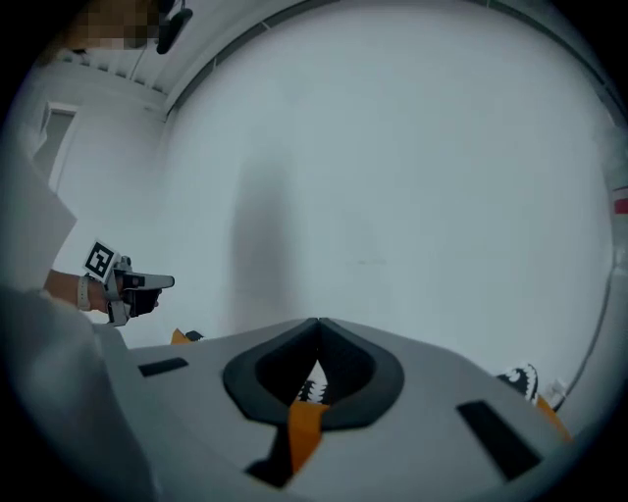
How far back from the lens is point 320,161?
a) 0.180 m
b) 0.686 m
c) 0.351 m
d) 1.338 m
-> c
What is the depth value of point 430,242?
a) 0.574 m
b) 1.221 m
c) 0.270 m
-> c
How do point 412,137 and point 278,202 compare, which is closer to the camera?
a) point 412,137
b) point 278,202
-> a
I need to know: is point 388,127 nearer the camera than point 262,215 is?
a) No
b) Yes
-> b
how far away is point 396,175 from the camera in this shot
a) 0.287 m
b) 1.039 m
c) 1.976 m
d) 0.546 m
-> a
